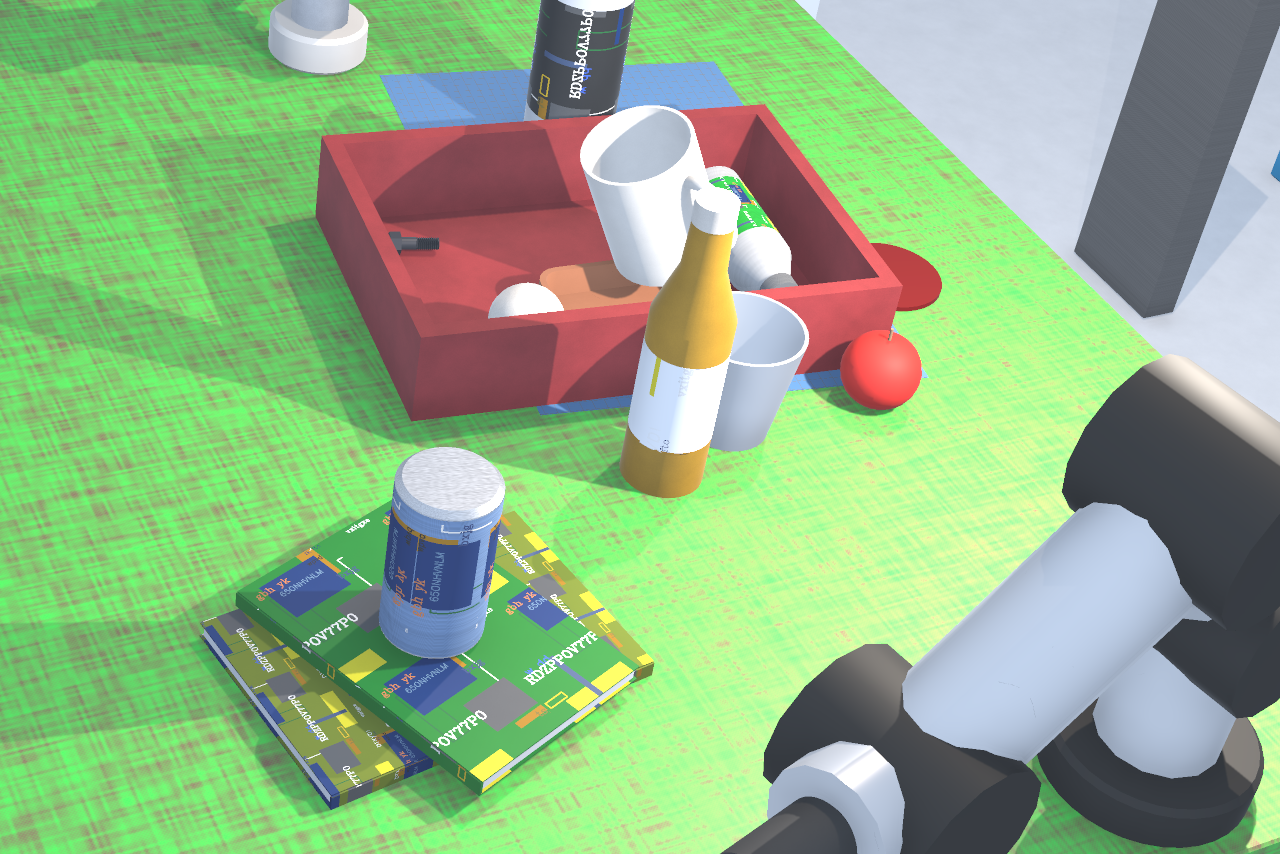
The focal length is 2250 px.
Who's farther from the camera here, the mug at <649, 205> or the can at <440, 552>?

the mug

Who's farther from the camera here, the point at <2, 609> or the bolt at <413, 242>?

the bolt at <413, 242>

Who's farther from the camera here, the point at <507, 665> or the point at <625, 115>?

the point at <625, 115>

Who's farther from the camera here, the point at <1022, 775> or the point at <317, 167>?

the point at <317, 167>

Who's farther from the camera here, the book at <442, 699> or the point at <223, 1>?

the point at <223, 1>

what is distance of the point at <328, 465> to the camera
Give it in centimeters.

155 cm

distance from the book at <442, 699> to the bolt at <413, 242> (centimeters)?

50 cm

